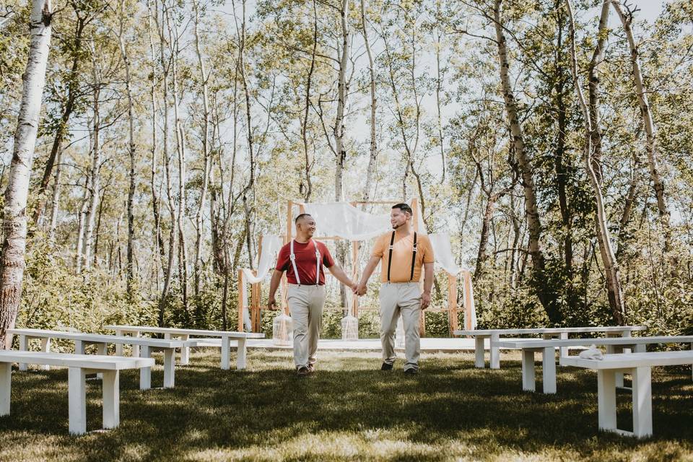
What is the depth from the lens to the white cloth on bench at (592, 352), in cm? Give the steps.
Edges: (578, 354), (603, 355)
Physical size parallel to the image plane ~ 15.6 cm
Size in the image = sqrt((603 - 578)**2 + (355 - 354)**2) = 25 px
Focal length ~ 570 px
Distance = focal length * physical size / size in the image = 570 * 15.6 / 25 = 355.7 cm
